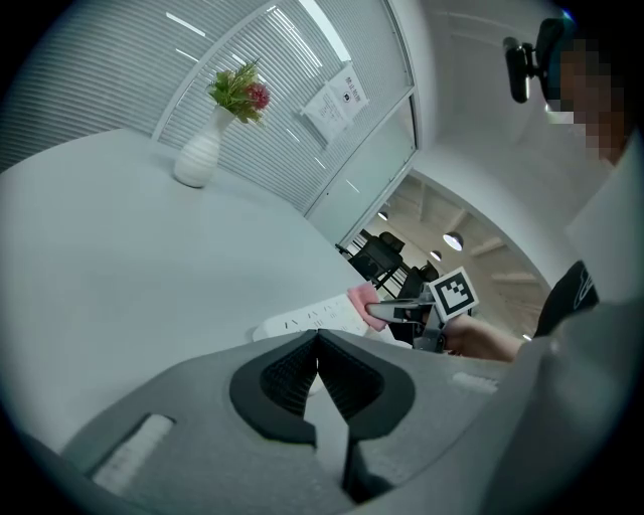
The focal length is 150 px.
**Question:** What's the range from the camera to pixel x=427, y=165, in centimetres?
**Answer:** 173 cm

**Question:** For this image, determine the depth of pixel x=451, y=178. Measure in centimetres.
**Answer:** 155 cm

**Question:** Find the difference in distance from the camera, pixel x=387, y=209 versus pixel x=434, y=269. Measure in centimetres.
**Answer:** 365 cm

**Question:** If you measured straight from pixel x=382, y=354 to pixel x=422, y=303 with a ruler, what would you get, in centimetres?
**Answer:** 21 cm

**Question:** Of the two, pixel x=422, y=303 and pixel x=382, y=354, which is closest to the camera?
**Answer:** pixel x=382, y=354

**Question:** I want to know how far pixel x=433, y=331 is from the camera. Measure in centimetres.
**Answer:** 19 cm

